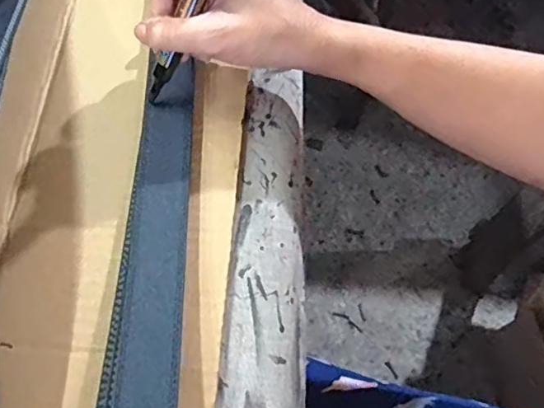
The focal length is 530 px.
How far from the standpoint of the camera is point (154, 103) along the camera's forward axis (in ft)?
1.183

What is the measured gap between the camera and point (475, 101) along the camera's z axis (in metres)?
0.329

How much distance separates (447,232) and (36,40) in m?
1.052

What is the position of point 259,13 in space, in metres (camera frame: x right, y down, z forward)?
(-0.009, -0.113, 0.310)

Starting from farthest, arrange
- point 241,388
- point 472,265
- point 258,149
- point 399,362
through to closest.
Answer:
point 472,265 > point 399,362 > point 258,149 > point 241,388

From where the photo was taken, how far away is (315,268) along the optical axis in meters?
1.193

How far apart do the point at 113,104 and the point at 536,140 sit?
27.5 centimetres

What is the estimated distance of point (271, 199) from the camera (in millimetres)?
347

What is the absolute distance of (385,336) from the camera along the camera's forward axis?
1145 millimetres

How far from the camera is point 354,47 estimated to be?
319 millimetres

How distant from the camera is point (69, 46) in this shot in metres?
0.399

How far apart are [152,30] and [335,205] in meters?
0.981

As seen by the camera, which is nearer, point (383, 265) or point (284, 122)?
point (284, 122)

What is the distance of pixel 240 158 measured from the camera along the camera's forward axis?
356mm

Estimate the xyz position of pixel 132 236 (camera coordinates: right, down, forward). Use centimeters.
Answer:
(-8.7, 2.0, 32.3)

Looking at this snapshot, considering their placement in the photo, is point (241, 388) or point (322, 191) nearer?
point (241, 388)

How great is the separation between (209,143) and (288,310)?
0.122 m

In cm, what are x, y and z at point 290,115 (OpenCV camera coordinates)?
(1.2, -6.3, 38.0)

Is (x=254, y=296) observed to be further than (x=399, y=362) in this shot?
No

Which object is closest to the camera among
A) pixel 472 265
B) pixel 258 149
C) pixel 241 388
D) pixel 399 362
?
pixel 241 388

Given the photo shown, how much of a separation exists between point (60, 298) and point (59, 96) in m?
0.155

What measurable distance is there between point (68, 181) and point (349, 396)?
0.898 feet

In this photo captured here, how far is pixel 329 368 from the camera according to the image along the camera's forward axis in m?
0.486
